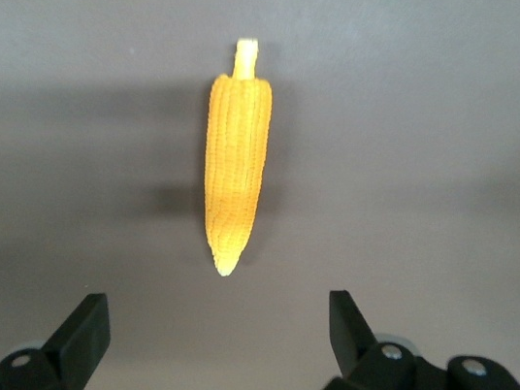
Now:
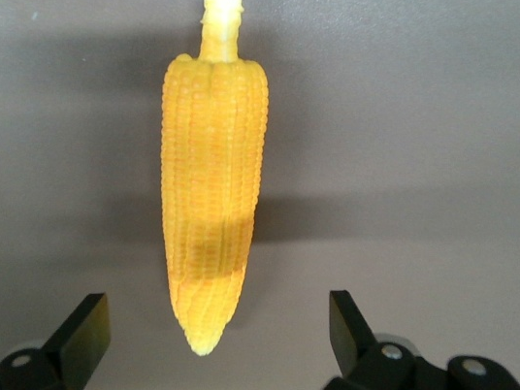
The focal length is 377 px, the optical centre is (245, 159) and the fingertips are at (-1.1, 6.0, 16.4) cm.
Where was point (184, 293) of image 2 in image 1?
[217, 223]
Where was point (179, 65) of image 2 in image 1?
[221, 80]
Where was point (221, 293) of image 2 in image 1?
[240, 223]
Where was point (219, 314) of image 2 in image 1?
[238, 239]
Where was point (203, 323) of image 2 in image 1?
[227, 245]
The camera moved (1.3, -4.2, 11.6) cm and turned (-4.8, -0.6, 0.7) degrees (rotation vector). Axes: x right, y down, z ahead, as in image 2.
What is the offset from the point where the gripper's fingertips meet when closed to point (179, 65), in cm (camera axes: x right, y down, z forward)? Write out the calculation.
Match in image 1: (221, 80)
Lens distortion: small
With the camera's turn undone = (221, 80) rotated by (4.8, 0.6, -0.7) degrees = (223, 47)
Shift in x = 223 − 179 = 44 px
Pixels from centre = 223 − 245 = -22 px
Depth = (focal length × move right − pixels from centre × move ahead) ÷ shift = (377 × 1.3 − (-22) × 11.6) ÷ 44 = (490.1 − (-255.2)) ÷ 44 = 745.3 ÷ 44 = 16.9 cm
Right of the camera = (x − centre x) × depth ÷ focal length = (179 − 245) × 16.9 ÷ 377 = -3.0 cm
Down from the camera = (y − centre y) × depth ÷ focal length = (65 − 159) × 16.9 ÷ 377 = -4.2 cm
Offset = (right, down, depth) − fingertips = (-3.0, -4.2, 16.9) − (-1.1, 6.0, 16.4) = (-1.9, -10.2, 0.5) cm
Between the fingers? no
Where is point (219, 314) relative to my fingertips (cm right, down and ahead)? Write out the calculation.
Match in image 1: (238, 239)
Lens distortion: small
With the camera's turn undone = (238, 239) rotated by (4.8, 0.6, -0.7) degrees = (243, 207)
Shift in y = 207 − 314 = -107 px
Pixels from centre = 207 − 159 = 48 px
Depth = (focal length × move down − pixels from centre × move ahead) ÷ shift = (377 × (-4.2) − 48 × 11.6) ÷ (-107) = (-1583.4 − 556.8) ÷ (-107) = -2140.2 ÷ (-107) = 20.0 cm
Right of the camera = (x − centre x) × depth ÷ focal length = (219 − 245) × 20.0 ÷ 377 = -1.4 cm
Down from the camera = (y − centre y) × depth ÷ focal length = (314 − 159) × 20.0 ÷ 377 = 8.2 cm
Offset = (right, down, depth) − fingertips = (-1.4, 8.2, 20.0) − (-1.1, 6.0, 16.4) = (-0.3, 2.2, 3.6) cm
Between the fingers? no
